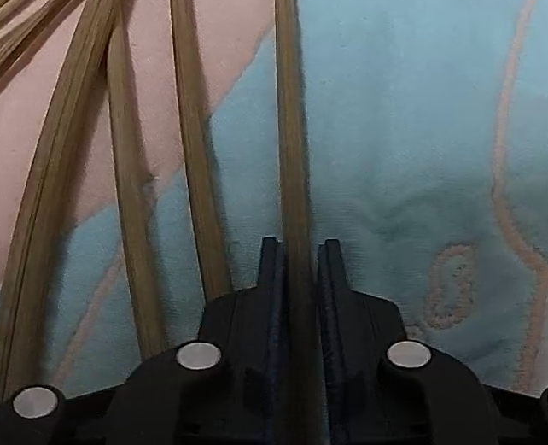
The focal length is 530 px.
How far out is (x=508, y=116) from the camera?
149mm

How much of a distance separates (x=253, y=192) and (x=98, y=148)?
5.3 cm

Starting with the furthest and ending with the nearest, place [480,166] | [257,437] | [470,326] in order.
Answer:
1. [480,166]
2. [470,326]
3. [257,437]

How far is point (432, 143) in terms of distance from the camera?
14.6 centimetres

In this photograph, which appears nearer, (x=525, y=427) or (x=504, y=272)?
(x=525, y=427)

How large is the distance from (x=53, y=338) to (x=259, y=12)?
13.4cm

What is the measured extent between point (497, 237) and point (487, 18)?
9.5 cm

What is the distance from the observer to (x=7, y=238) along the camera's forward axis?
144 mm

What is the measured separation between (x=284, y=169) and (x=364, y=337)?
0.068 m

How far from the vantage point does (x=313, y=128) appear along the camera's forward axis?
6.05 inches

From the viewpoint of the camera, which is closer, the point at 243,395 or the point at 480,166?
the point at 243,395

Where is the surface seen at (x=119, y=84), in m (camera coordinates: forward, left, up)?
(0.166, 0.052, 0.044)

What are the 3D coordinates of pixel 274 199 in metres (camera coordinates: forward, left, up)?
(0.143, 0.000, 0.006)

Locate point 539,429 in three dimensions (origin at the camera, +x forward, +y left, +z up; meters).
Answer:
(0.065, -0.037, -0.031)

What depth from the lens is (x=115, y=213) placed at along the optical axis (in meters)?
0.146

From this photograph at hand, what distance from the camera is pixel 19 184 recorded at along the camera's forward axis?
15.3 centimetres

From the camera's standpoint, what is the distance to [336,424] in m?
0.073

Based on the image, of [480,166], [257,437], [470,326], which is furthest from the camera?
[480,166]

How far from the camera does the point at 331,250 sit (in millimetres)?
122

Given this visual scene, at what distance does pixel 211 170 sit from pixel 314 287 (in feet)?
0.153

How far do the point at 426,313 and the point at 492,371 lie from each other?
2.2cm

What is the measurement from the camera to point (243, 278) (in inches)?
5.24
